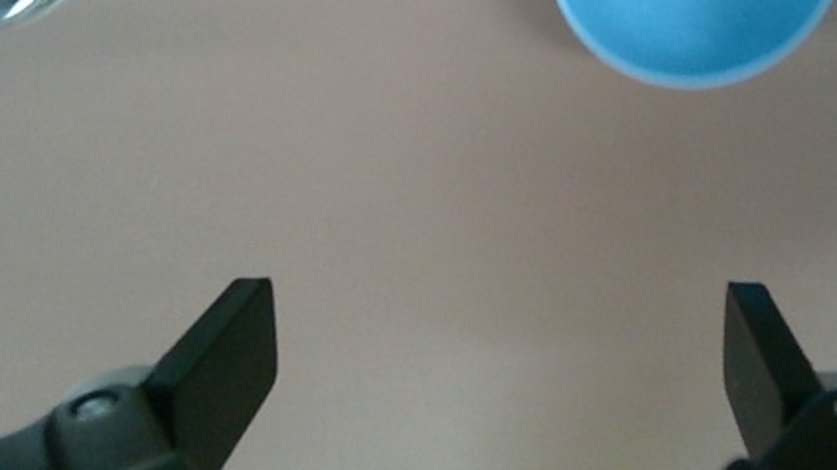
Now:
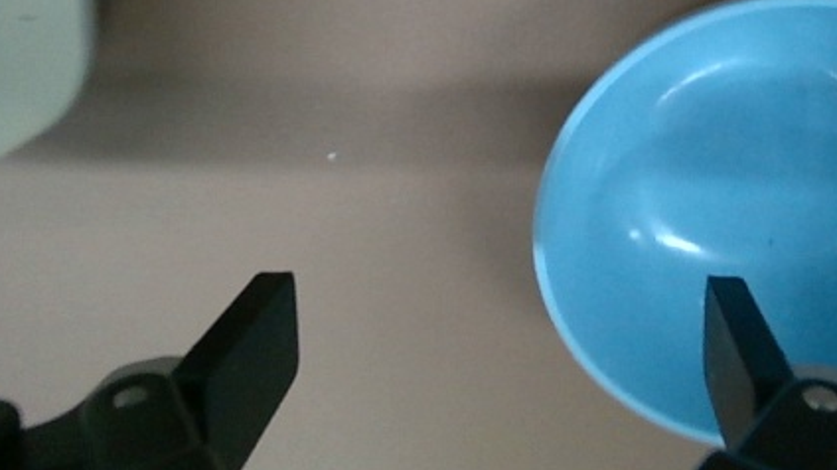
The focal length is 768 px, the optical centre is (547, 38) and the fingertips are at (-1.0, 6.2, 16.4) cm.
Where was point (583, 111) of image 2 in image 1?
out of view
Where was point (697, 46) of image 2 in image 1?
out of view
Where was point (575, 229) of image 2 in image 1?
out of view
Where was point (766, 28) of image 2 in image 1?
out of view
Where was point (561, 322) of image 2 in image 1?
[565, 5]
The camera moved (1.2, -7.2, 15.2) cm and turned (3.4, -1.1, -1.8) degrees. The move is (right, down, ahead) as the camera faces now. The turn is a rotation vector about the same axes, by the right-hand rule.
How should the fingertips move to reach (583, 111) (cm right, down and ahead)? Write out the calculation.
Match in image 1: out of view, so can't triangulate
Estimated depth ≈ 20.1 cm
Right of the camera = (x - centre x) · depth / focal length = (583 - 547) · 20.1 / 768 = 0.9 cm
Down from the camera = (y - centre y) · depth / focal length = (111 - 38) · 20.1 / 768 = 1.9 cm
Offset = (right, down, depth) - fingertips = (0.9, 1.9, 20.1) - (-1.0, 6.2, 16.4) = (1.9, -4.3, 3.7) cm
Between the fingers? no
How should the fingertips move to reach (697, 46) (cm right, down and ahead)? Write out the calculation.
Match in image 1: out of view, so can't triangulate
Estimated depth ≈ 22.2 cm
Right of the camera = (x - centre x) · depth / focal length = (697 - 547) · 22.2 / 768 = 4.3 cm
Down from the camera = (y - centre y) · depth / focal length = (46 - 38) · 22.2 / 768 = 0.2 cm
Offset = (right, down, depth) - fingertips = (4.3, 0.2, 22.2) - (-1.0, 6.2, 16.4) = (5.3, -6.0, 5.8) cm
Between the fingers? no
